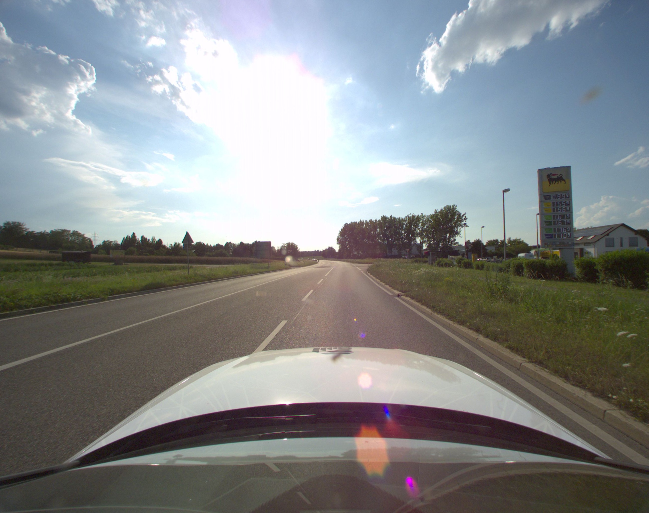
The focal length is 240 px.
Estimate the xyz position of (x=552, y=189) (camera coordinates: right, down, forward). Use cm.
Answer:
(1370, -394, 1487)

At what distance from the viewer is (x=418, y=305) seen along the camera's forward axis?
7.36 meters

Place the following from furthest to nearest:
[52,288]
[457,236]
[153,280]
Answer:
1. [457,236]
2. [153,280]
3. [52,288]

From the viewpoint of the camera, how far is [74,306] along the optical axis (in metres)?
7.98

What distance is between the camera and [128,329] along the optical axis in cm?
533

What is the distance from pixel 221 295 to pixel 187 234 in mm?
7897

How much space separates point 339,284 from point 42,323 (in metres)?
11.4

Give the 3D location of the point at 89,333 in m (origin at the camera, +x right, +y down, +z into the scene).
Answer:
(-4.91, 1.59, 4.98)

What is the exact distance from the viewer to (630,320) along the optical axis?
4.34 metres

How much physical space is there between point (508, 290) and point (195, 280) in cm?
1570

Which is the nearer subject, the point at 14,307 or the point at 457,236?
the point at 14,307

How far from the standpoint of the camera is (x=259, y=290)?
464 inches

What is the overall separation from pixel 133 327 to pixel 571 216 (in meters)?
21.5

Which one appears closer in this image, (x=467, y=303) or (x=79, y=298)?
(x=467, y=303)

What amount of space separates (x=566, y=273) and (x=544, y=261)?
5.11 feet

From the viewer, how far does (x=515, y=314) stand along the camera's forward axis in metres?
5.10

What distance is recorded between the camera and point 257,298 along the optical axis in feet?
30.8

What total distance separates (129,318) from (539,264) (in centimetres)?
1953

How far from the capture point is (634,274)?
10278 millimetres

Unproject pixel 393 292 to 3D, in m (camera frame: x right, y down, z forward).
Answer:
(2.77, 1.61, 10.45)

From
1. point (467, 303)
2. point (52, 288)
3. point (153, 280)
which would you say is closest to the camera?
point (467, 303)

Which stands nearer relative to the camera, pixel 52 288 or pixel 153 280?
pixel 52 288

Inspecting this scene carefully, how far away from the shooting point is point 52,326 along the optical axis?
5646 mm
